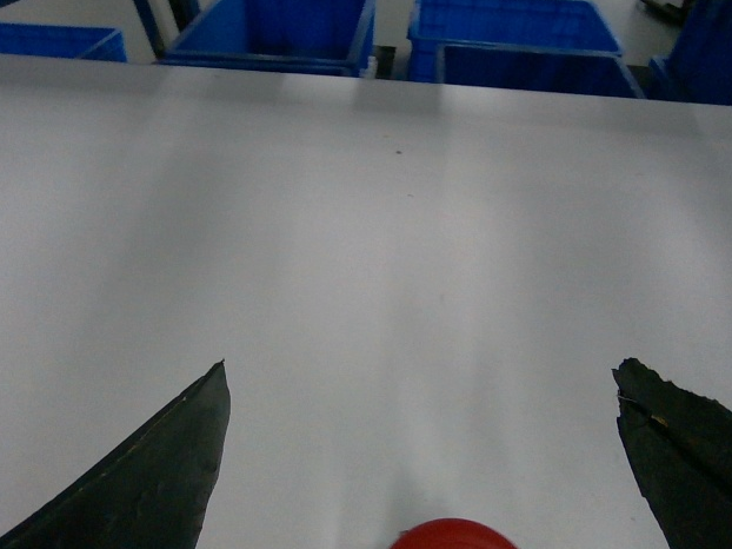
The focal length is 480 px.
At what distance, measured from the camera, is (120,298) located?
0.737 ft

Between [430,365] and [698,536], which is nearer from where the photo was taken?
[698,536]

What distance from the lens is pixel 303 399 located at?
192 mm

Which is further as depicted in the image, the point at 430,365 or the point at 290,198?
the point at 290,198

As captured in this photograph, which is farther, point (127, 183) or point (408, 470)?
point (127, 183)

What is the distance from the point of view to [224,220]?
25.2 cm

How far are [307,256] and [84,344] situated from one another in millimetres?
107

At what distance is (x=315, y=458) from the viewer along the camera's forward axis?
0.178 meters

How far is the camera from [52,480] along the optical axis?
0.589 feet

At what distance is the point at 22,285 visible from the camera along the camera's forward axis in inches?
9.09

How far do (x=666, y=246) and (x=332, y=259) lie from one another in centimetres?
17.0

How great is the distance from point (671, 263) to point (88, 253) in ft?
0.956

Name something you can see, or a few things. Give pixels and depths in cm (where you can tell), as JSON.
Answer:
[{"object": "white table", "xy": [367, 229], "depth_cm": 24.7}, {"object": "red button", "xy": [452, 540]}]

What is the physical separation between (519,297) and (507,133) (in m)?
0.120

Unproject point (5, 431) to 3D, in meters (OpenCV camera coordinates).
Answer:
(-0.143, 0.062, 0.189)

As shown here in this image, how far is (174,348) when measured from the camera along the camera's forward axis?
20.9 cm

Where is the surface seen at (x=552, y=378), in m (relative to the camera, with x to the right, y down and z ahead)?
(0.079, 0.044, 0.197)

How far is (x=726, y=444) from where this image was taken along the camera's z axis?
0.070 m
